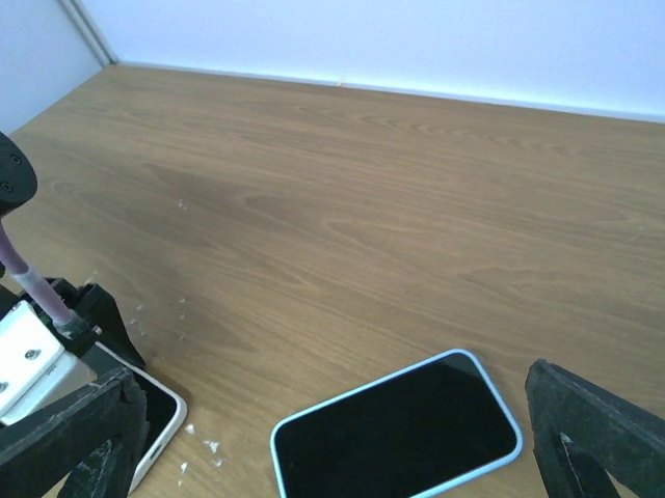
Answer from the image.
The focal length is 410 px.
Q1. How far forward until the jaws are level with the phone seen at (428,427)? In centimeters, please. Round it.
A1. The phone seen at (428,427): 11 centimeters.

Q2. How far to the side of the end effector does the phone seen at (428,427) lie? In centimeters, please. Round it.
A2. 6 centimeters right, more or less.

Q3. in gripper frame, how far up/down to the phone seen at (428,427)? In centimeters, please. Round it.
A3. It's 14 centimeters down in the gripper's frame.

